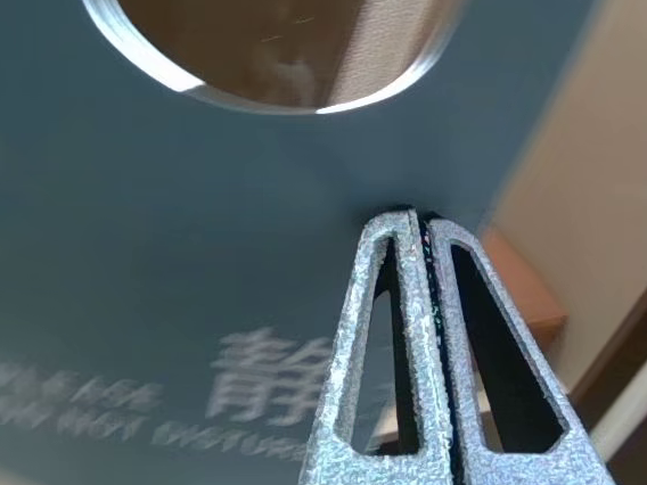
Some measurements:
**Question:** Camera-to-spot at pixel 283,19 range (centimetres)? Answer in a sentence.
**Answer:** I'd say 17.6 cm.

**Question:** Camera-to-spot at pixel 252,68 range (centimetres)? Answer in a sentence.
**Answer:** I'd say 18.3 cm.

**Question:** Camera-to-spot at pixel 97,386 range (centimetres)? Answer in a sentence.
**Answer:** I'd say 13.6 cm.

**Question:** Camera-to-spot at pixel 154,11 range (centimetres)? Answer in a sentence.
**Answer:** I'd say 17.1 cm.

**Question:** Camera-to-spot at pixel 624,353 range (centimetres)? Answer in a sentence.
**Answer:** I'd say 98.3 cm.

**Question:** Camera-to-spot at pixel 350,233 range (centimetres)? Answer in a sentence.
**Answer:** I'd say 12.3 cm.

